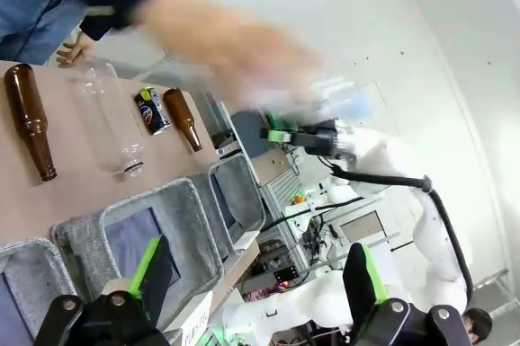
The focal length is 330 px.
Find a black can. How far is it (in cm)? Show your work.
Position in the image: (148, 101)
Endpoints: (141, 115), (162, 105)
Span in pixels = sqrt((162 - 141)^2 + (115 - 105)^2) = 23 px
Real span: about 5.8 cm
Depth = focal length * real span / span in pixels = 330 * 5.8 / 23 = 83.2 cm
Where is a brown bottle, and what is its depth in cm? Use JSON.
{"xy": [28, 113], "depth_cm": 41.8}
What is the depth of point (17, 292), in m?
0.33
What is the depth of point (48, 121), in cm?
49.4
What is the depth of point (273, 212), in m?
1.90
